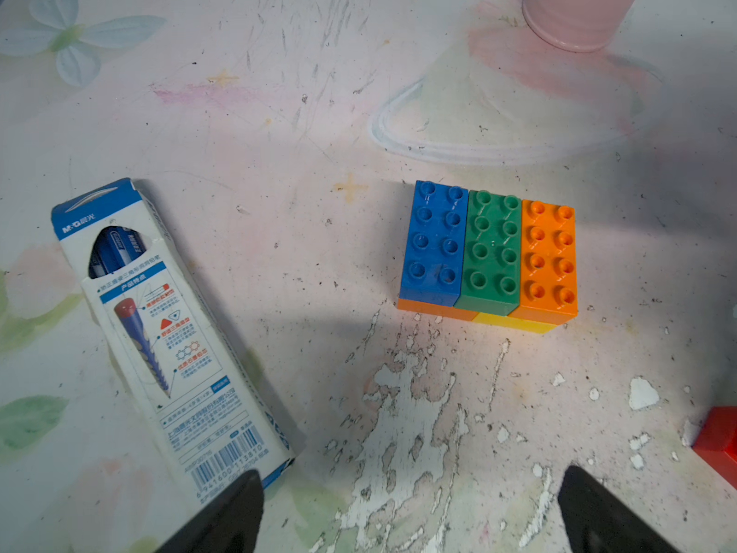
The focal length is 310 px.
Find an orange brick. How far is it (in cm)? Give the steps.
Position in the image: (549, 302)
Endpoints: (521, 259), (575, 266)
Size in the image = √((575 - 521)² + (266 - 259)²) = 54 px
Actual size ≈ 3.0 cm
Distance from the camera = focal length × actual size / size in the image = 310 × 3.0 / 54 = 17.2 cm
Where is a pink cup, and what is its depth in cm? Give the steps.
Position in the image: (574, 24)
Endpoints: (529, 26), (618, 26)
Size in the image = 618 - 529 = 89 px
Actual size ≈ 7.5 cm
Distance from the camera = focal length × actual size / size in the image = 310 × 7.5 / 89 = 26.1 cm
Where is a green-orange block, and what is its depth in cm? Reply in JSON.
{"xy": [491, 266], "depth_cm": 17.0}
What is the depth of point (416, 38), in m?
0.275
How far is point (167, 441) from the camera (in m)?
0.153
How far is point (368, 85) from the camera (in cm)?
25.5
